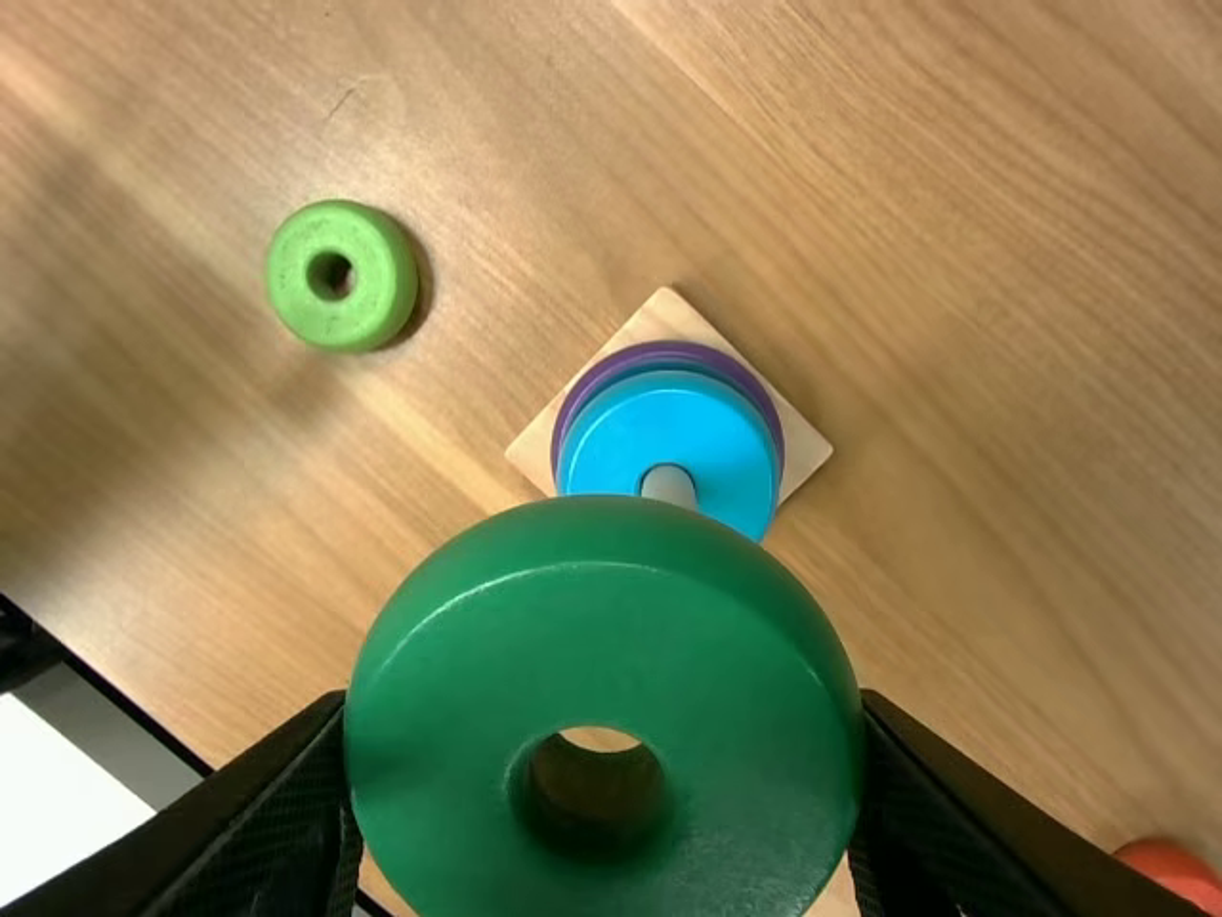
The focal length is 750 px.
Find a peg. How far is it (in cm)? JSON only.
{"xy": [669, 484], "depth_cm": 19.5}
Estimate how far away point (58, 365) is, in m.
0.293
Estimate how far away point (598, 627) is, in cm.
7.9
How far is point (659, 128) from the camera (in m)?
0.259
